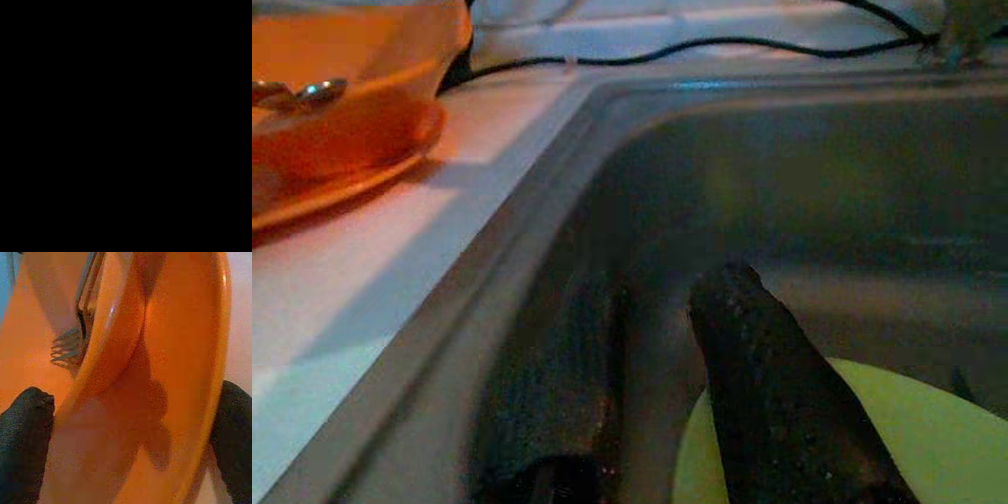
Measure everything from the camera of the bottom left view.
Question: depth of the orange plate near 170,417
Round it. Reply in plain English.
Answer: Looking through the camera, the orange plate near 170,417 is about 10 centimetres away.

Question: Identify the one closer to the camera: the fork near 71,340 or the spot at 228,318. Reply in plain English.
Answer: The nearer to the camera, of the fork near 71,340 and the spot at 228,318, is the spot at 228,318.

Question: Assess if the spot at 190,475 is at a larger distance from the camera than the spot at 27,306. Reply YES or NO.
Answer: NO

